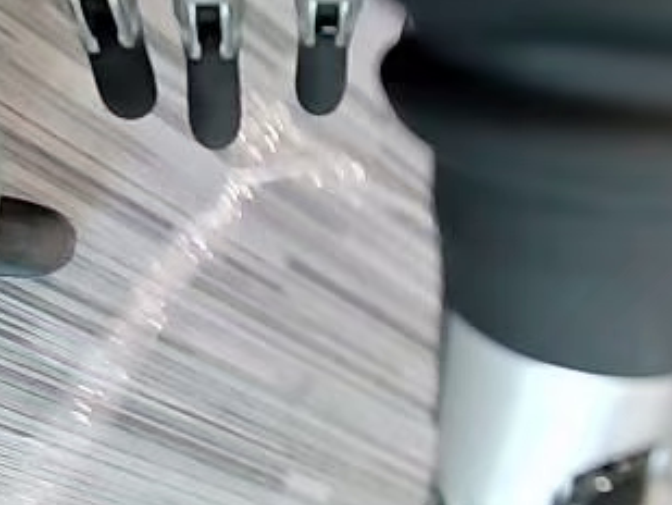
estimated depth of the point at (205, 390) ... 65.9 cm
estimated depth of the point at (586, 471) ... 9.3 cm
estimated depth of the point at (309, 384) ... 73.2 cm
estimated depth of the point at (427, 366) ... 83.0 cm
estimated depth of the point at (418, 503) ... 83.6 cm
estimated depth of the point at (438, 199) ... 8.2 cm
